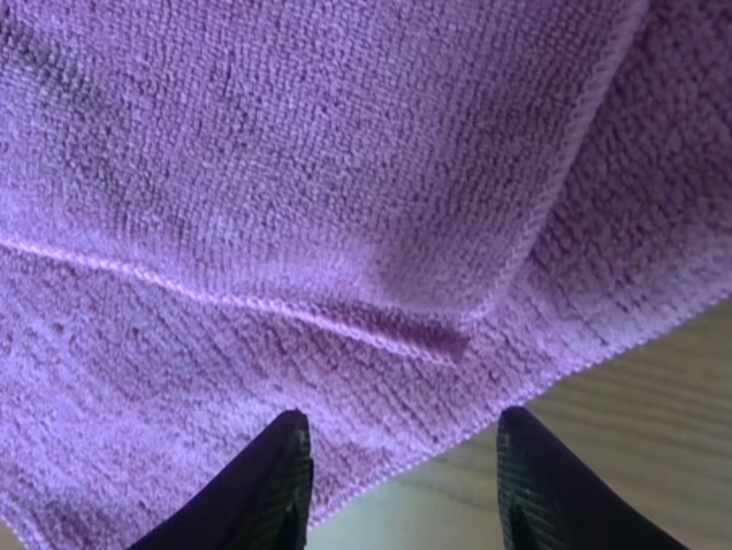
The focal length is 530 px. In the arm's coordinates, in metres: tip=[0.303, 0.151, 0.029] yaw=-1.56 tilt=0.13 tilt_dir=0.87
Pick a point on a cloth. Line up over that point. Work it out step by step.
Cloth: at (343, 194)
Spot straight below the gripper: (411, 352)
Gap right in the picture ≈ -0.015 m
Gap up in the picture ≈ 0.040 m
Picture right, in the arm's axes = (cos(yaw), sin(yaw)) = (cos(-1.56), sin(-1.56)) = (0.011, -1.000)
Picture up, in the arm's axes = (-sin(yaw), cos(yaw)) = (1.000, 0.011)
Move = gap right × picture right + gap up × picture up = -0.015 × (0.011, -1.000) + 0.040 × (1.000, 0.011) = (0.040, 0.015) m
New position = tip + move = (0.303, 0.151) + (0.040, 0.015) = (0.343, 0.166) m
Distance to move = √(0.040² + 0.015²) = 0.043 m
Lined up to begin with (within 0.02 m)? 0.043 ≥ 0.02, so no
